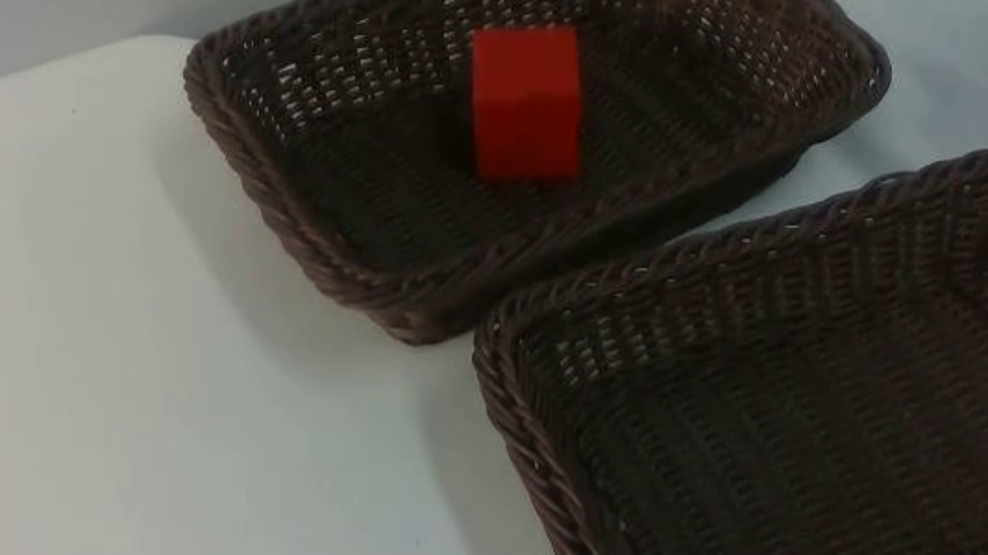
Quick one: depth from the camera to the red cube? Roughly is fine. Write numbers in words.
Fifty-one centimetres.
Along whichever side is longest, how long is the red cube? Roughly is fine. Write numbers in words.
Seven centimetres.
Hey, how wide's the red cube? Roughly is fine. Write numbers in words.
Five centimetres.
